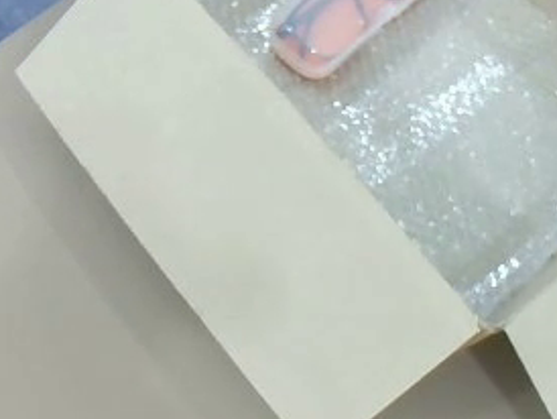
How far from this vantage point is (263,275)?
1.429ft

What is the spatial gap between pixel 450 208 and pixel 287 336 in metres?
0.162

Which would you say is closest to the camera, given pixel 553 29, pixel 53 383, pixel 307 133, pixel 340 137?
pixel 307 133

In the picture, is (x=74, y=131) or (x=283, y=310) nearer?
(x=283, y=310)

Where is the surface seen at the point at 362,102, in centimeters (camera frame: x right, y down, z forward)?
(6.2, -7.9, 53.8)

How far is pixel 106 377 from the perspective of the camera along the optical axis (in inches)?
18.97

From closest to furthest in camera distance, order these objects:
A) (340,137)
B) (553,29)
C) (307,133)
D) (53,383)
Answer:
1. (307,133)
2. (53,383)
3. (340,137)
4. (553,29)

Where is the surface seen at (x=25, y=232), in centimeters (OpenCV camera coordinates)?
(-18.3, 1.5, 51.3)

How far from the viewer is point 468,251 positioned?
0.501 meters

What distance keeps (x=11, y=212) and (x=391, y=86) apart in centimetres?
29.6

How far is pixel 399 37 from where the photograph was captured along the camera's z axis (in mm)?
557

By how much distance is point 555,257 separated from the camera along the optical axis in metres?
0.478

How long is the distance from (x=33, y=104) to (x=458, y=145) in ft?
1.056

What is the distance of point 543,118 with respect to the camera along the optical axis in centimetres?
53.6

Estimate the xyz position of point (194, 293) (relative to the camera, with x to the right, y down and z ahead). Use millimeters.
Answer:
(-52, 51, 449)

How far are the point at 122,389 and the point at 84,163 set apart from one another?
0.154 m

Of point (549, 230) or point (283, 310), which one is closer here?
point (283, 310)

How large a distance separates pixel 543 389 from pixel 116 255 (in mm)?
297

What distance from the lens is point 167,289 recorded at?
0.501m

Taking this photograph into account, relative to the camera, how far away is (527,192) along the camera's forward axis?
51.7 cm

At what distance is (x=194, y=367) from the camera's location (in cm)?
48.5

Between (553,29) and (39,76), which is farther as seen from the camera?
(553,29)

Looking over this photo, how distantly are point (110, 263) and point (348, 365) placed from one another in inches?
7.42
